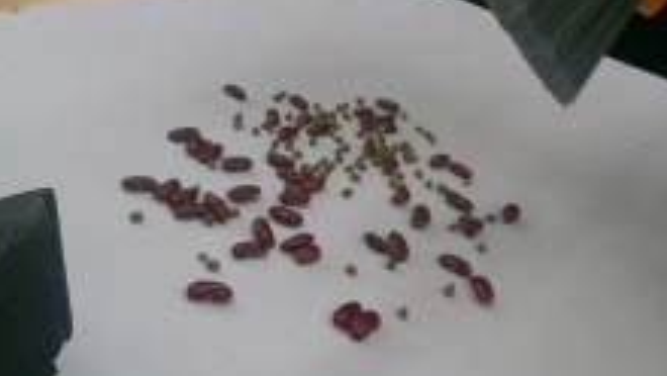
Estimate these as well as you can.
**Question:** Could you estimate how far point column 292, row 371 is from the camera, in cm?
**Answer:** 23.4 cm

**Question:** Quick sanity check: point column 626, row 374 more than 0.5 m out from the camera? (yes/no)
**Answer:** No

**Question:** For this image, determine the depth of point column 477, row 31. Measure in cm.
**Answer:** 60.0 cm

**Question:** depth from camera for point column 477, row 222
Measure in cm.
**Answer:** 33.3 cm

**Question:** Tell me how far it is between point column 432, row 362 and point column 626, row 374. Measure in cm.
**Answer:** 8.4 cm

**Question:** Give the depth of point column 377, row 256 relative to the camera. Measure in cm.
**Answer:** 29.9 cm

